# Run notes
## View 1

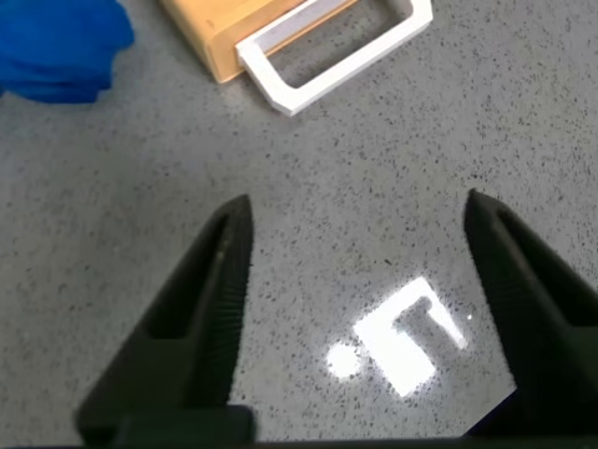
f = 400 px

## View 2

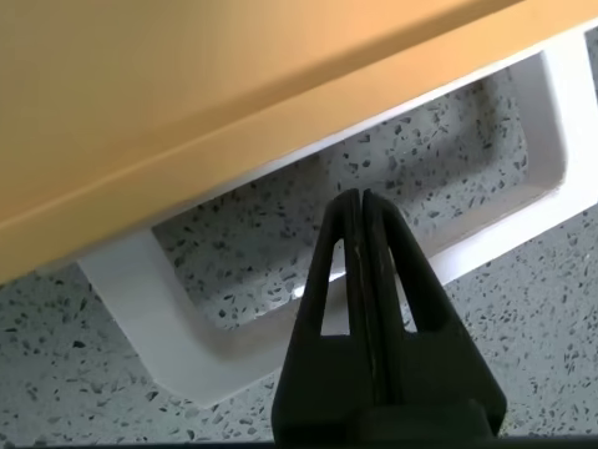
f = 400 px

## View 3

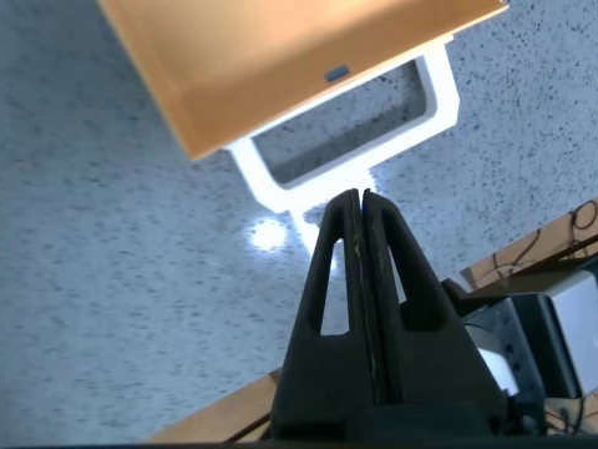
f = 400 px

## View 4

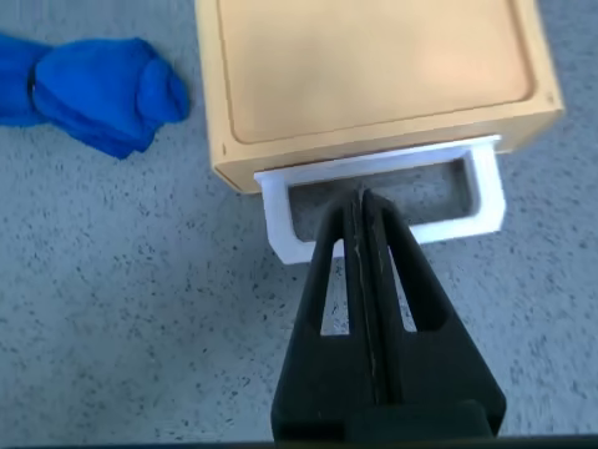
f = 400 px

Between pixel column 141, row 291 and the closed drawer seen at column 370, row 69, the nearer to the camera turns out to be the closed drawer seen at column 370, row 69.
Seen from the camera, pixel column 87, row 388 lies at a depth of 28.9cm.
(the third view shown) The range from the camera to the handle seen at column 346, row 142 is 28.5cm.
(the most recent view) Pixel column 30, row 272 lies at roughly 30.7cm from the camera.
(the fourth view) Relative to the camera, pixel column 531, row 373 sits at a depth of 25.8cm.
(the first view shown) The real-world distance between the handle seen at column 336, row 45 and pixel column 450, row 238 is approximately 18.9cm.
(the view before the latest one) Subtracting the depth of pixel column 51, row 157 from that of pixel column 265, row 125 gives -4.1cm.
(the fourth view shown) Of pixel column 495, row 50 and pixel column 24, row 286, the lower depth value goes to pixel column 495, row 50.
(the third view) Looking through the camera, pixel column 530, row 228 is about 33.0cm away.
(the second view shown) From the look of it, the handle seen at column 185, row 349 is 10.4cm from the camera.
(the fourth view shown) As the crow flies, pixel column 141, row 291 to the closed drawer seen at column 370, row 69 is 21.6cm.
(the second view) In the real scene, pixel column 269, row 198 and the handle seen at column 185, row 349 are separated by 6.0cm, point to point.
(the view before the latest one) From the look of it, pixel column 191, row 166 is 27.3cm from the camera.
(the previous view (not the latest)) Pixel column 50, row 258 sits 27.6cm from the camera.
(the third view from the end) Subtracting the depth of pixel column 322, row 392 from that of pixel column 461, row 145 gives 8.2cm.
